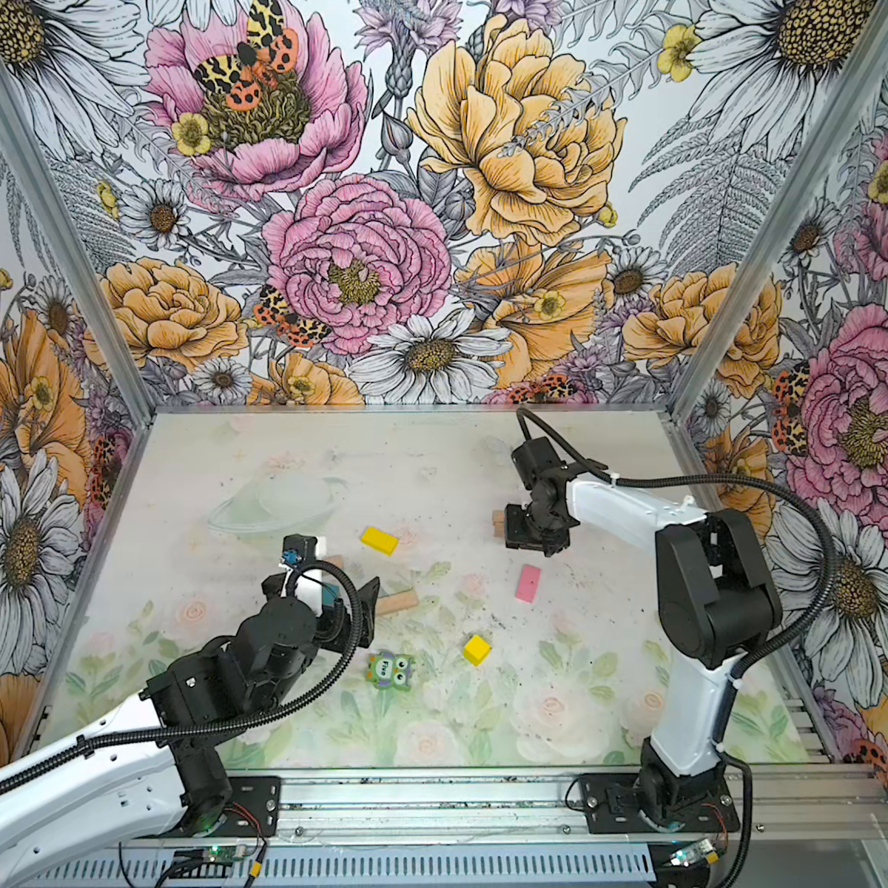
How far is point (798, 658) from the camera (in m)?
0.927
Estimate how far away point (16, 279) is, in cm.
85.4
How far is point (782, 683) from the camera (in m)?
0.879
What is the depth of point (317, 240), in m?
0.982
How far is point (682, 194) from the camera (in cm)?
92.4
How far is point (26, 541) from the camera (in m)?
0.876
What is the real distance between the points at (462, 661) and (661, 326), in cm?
76.3
